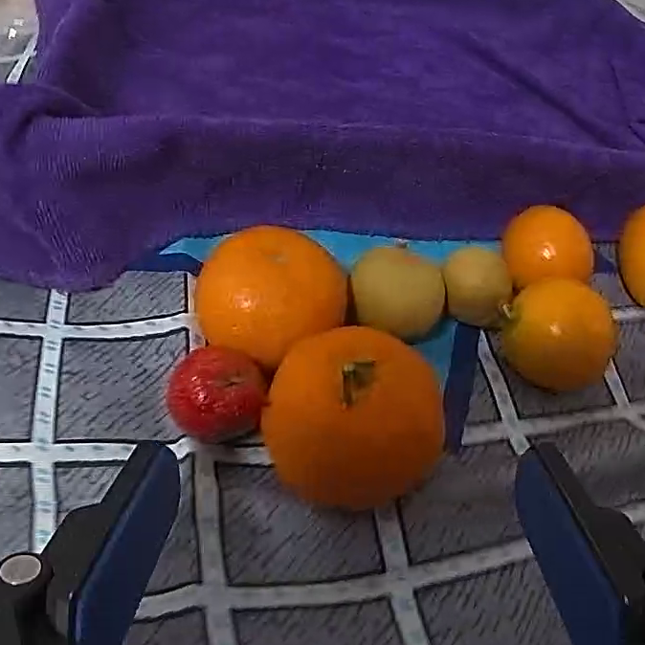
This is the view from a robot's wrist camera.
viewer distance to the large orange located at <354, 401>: 4.7 inches.
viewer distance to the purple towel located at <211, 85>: 9.2 inches.
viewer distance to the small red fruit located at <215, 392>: 5.2 inches.
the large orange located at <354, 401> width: 1.6 inches.
